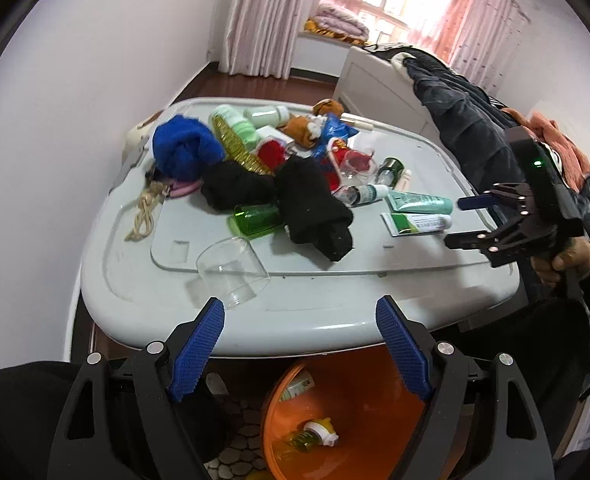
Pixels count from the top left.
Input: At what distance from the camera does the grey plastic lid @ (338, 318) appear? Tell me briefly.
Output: I'd say 19.3 cm.
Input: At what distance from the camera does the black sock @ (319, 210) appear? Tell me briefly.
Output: I'd say 19.3 cm.
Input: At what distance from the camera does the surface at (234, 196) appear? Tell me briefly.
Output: I'd say 21.6 cm.
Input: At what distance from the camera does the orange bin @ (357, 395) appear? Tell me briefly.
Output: I'd say 39.5 cm.
